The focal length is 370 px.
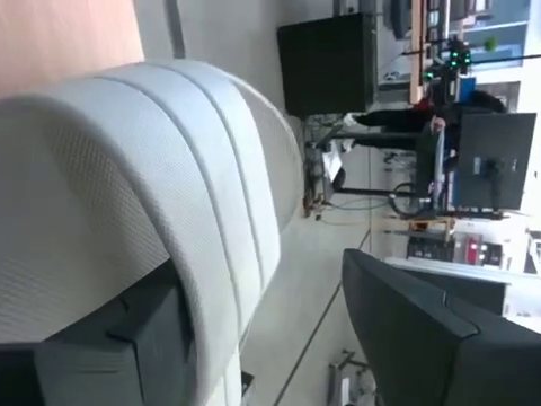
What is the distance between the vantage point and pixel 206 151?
9.5 centimetres

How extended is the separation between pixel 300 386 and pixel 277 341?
0.593 m

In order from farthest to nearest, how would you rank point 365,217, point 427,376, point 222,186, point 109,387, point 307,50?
point 365,217 → point 307,50 → point 222,186 → point 427,376 → point 109,387

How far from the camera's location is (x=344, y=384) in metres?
3.644

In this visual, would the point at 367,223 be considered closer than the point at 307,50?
No

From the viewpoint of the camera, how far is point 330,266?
339.5cm

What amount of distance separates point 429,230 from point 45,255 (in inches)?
240.45

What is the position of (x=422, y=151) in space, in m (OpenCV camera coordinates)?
(1.164, -0.396, 2.950)

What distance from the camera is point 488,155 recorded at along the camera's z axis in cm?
271.8

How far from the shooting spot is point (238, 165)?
10.6 centimetres

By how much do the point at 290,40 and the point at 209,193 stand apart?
96.43 inches

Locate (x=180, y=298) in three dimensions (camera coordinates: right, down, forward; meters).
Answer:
(-0.020, 0.021, 0.080)

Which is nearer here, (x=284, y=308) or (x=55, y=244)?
(x=55, y=244)

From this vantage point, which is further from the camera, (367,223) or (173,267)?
(367,223)

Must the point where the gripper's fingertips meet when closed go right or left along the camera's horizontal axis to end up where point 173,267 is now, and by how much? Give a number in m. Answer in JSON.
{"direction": "left", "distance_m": 0.025}

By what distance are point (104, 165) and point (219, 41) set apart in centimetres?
194.5

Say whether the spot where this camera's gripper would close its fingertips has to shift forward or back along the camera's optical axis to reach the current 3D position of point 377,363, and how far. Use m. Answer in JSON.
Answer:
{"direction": "back", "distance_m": 0.020}

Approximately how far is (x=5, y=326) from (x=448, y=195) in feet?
10.585

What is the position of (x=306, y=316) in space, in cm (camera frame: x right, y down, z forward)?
(26.9, 88.2, 290.1)

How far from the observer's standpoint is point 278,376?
252.5cm

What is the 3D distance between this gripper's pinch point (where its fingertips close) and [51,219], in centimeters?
7.3

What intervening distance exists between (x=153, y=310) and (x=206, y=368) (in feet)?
0.117

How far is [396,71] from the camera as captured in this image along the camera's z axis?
10.240 ft

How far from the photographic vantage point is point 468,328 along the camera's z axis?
0.066 meters

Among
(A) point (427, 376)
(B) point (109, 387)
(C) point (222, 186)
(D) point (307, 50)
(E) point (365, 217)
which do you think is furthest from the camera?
(E) point (365, 217)

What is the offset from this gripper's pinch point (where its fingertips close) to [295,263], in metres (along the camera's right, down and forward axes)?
(0.176, 0.421, 2.608)

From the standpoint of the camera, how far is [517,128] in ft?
8.489
